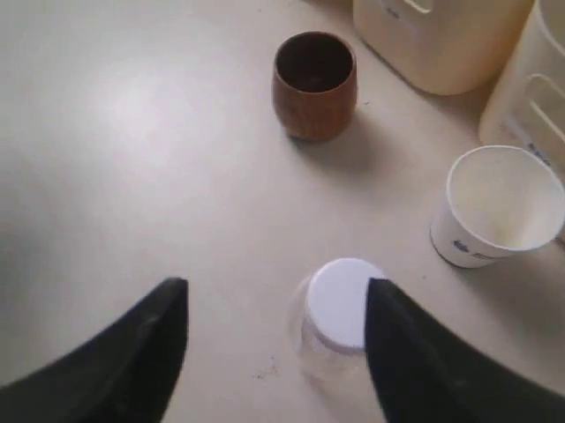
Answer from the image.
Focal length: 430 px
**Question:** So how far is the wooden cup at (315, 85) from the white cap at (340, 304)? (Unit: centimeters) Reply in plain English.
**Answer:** Around 25.7 centimetres.

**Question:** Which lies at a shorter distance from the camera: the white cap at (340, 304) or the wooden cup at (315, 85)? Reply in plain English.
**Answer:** Closer: the white cap

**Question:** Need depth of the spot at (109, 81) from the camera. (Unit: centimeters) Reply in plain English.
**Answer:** It's 45.4 centimetres away.

